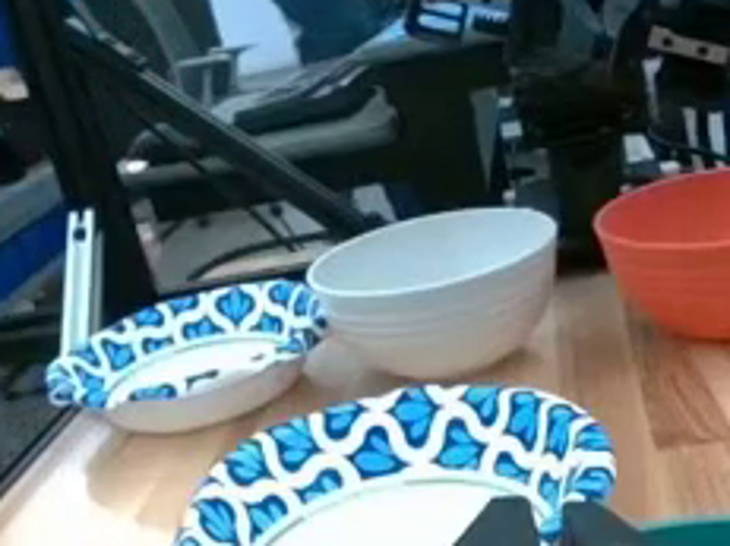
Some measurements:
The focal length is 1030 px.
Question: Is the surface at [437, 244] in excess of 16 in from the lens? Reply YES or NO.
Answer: YES

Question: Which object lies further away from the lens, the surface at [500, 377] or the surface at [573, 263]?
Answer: surface at [573, 263]

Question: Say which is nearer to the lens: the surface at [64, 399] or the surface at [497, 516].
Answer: surface at [497, 516]

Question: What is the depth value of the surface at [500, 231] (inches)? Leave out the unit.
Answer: 25.7

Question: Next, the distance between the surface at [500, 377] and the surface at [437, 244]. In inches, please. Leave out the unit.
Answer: 4.6

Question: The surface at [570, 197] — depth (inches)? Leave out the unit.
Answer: 28.8

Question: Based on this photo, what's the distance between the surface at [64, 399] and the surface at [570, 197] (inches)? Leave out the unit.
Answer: 14.5

